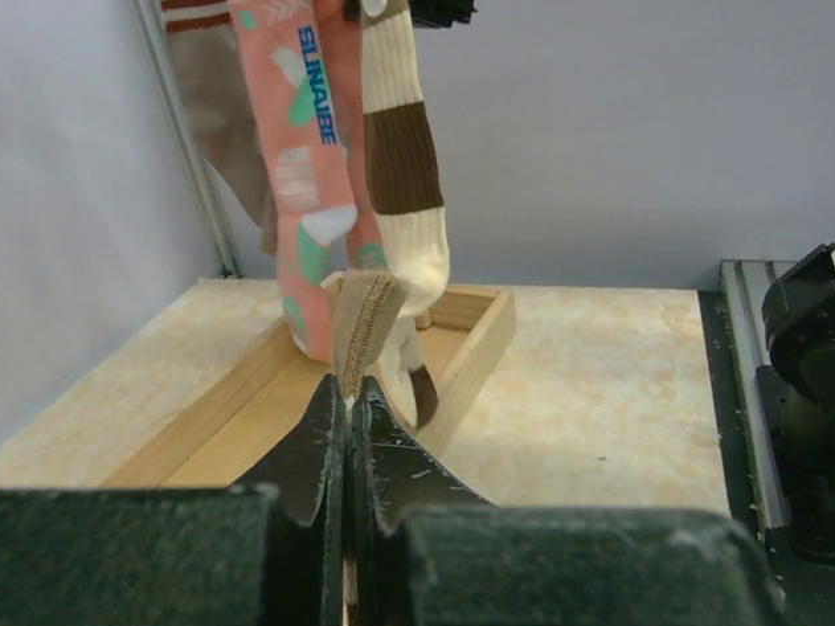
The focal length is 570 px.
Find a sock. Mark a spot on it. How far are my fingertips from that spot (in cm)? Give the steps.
Where the fingertips would meet: pixel (350, 392), depth ≈ 14.9 cm
Sock: pixel (401, 168), depth ≈ 35.2 cm
Ahead = object depth - fingertip depth = 35.2 - 14.9 = 20.3 cm
Right of the fingertips ≈ 3.1 cm
Down from the fingertips ≈ -11.1 cm
Distance = √(ahead² + right² + down²) = √(20.3² + 3.1² + (-11.1)²) = 23.3 cm
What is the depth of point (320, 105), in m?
0.470
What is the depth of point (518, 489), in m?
0.456
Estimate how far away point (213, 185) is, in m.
0.906
